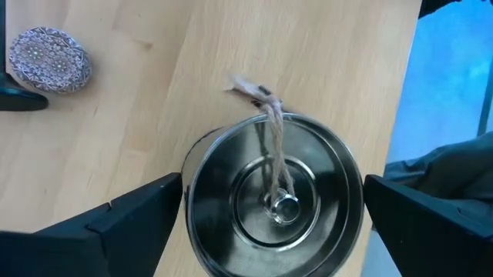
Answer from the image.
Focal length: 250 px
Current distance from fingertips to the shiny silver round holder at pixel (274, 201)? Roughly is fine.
10 millimetres
